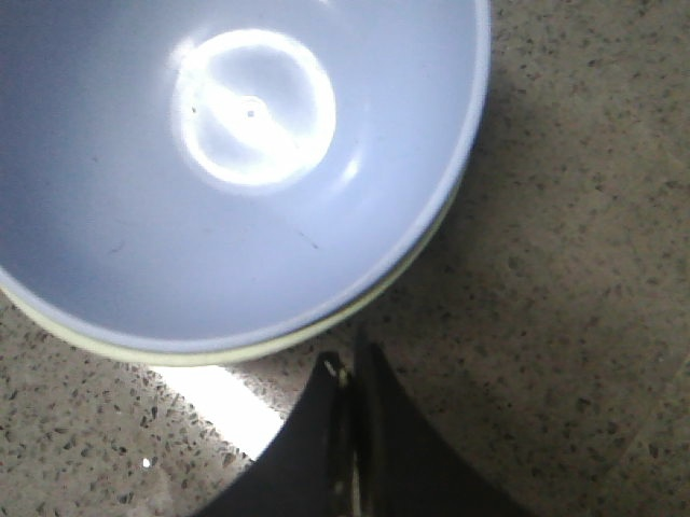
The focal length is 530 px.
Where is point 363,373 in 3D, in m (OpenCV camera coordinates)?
(0.004, 0.024, 0.100)

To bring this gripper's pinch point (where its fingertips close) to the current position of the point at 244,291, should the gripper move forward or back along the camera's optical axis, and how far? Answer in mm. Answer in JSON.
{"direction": "forward", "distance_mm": 24}

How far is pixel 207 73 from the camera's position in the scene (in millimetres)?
180

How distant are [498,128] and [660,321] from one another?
0.08m

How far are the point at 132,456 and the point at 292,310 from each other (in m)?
0.09

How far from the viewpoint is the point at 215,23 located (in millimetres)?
177

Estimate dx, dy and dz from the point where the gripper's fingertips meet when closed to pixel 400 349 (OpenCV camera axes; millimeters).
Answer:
(16, 1, 51)

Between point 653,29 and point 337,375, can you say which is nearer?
point 337,375

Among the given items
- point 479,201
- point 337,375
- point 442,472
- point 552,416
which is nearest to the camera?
point 442,472

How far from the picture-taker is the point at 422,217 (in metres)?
0.11

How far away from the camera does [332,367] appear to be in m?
0.11

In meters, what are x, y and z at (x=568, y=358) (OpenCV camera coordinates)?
(0.069, 0.034, 0.163)

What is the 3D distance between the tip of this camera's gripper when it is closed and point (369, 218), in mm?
50

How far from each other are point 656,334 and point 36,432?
19.5 centimetres

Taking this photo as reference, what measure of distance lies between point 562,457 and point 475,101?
0.11 m

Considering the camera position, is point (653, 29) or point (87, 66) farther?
point (653, 29)

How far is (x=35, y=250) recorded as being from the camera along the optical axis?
0.436 ft

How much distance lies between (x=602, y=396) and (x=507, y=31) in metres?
0.13

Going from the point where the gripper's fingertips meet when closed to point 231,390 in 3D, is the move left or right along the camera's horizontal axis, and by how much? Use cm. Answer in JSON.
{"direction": "left", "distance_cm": 3.8}

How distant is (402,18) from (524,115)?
6.5 centimetres

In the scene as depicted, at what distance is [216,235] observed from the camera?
0.524 ft

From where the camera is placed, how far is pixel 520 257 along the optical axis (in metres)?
0.17

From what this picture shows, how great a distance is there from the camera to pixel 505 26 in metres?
0.20

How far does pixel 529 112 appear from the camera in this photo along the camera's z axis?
18.8 centimetres

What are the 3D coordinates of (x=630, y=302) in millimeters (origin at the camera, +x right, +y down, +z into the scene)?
(89, 17, 166)

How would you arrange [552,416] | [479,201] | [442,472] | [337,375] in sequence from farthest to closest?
[479,201]
[552,416]
[337,375]
[442,472]

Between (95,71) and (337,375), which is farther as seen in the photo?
(95,71)
